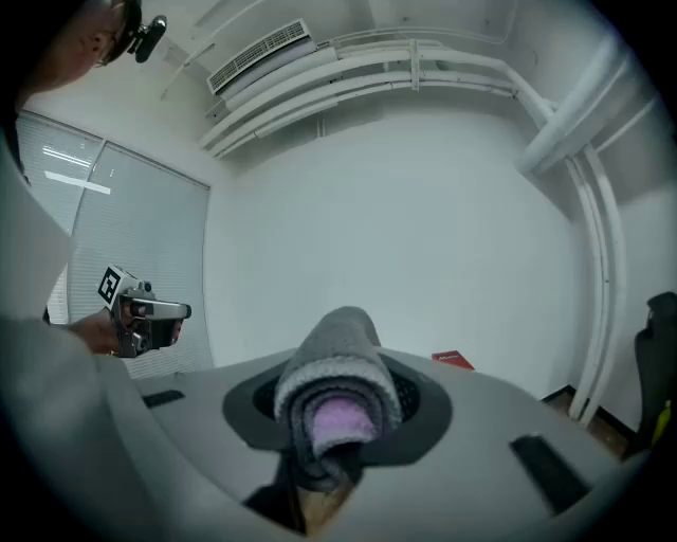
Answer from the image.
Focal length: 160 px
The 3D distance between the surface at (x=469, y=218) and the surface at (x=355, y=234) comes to 76.8 centimeters.
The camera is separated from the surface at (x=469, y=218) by 84.6 centimeters.
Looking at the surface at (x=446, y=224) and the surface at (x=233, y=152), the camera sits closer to the surface at (x=446, y=224).
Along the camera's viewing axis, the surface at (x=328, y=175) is 115.1 centimeters out.
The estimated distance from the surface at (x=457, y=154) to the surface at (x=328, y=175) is 100.6 centimeters.
